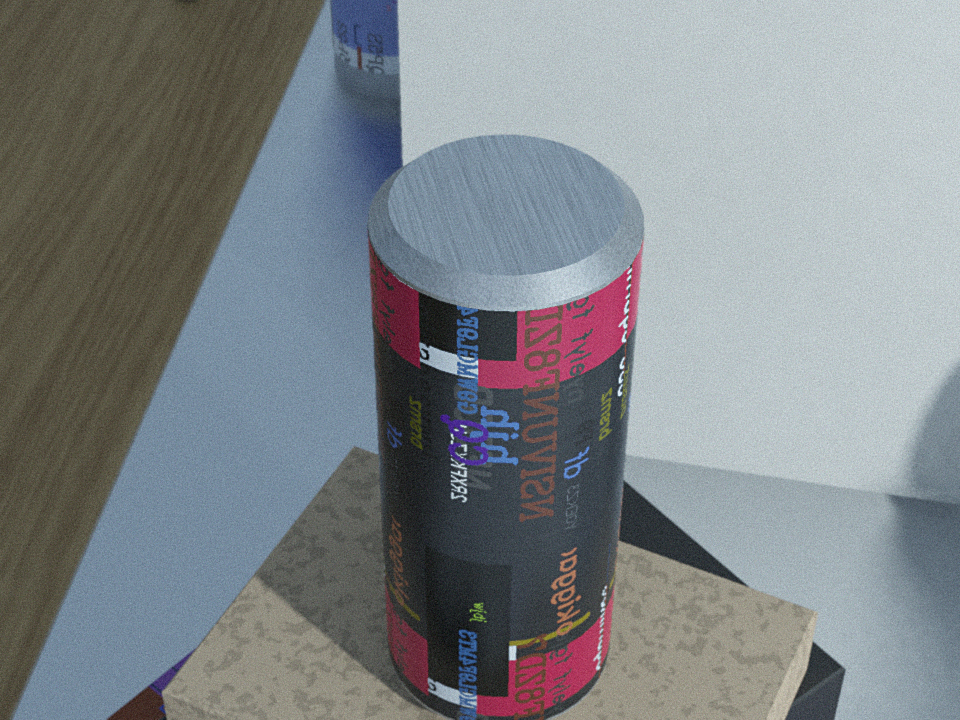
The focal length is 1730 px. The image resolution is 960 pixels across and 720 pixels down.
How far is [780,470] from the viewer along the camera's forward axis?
69.2cm

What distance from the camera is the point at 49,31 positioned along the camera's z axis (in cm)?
254.0

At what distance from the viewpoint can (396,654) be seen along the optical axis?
0.40 meters

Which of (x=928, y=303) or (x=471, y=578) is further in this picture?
(x=928, y=303)

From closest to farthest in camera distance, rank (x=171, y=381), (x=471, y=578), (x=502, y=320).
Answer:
(x=502, y=320), (x=471, y=578), (x=171, y=381)

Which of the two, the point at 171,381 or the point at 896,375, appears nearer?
the point at 896,375

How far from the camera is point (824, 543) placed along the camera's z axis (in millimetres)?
668

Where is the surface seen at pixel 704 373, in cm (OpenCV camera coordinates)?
(8.6, 0.5, 66.6)

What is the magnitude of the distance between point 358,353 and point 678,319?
0.16m

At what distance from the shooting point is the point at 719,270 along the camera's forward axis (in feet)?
2.08

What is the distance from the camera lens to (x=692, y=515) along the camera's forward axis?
0.68 metres

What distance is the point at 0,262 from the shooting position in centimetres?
213.5

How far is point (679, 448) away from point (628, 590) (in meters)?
0.27

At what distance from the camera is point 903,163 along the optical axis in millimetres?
586

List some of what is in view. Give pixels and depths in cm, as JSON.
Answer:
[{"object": "can", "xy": [502, 418], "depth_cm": 33.0}]

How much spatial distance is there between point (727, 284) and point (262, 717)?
294 millimetres

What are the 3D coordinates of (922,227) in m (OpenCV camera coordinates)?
(0.154, -0.046, 0.602)
